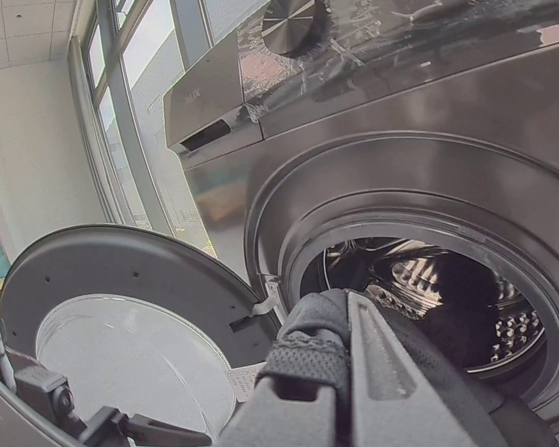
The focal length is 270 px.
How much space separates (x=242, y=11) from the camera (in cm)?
99.8

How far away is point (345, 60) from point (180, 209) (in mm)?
2190

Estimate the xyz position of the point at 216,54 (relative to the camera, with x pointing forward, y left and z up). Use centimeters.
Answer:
(25.8, 7.6, 17.9)

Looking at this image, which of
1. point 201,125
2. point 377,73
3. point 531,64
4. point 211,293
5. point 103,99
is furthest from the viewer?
point 103,99

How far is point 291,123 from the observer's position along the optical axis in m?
0.22

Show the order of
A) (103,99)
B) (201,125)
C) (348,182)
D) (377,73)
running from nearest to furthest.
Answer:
(377,73)
(348,182)
(201,125)
(103,99)

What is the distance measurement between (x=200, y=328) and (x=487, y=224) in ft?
1.14

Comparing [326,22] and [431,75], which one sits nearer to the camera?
[431,75]

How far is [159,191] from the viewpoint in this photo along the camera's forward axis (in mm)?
2385

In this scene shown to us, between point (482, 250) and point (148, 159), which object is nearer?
point (482, 250)

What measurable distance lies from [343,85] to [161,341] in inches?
14.83

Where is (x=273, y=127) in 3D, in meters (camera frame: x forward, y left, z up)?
(0.237, 0.007, 0.086)

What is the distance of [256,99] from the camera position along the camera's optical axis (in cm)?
22.7

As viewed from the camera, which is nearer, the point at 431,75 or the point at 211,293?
the point at 431,75

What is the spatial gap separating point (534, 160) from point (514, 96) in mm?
42

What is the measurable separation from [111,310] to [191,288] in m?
0.12

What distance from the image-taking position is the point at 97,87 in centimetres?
273.2

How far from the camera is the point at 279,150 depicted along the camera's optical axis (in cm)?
24.8

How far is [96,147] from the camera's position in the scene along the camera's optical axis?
9.940ft

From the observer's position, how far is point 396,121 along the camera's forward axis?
0.531 ft

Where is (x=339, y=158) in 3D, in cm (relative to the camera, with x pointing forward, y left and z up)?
(21.2, -4.8, 5.3)

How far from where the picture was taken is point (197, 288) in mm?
349

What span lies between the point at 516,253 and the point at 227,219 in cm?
32.7
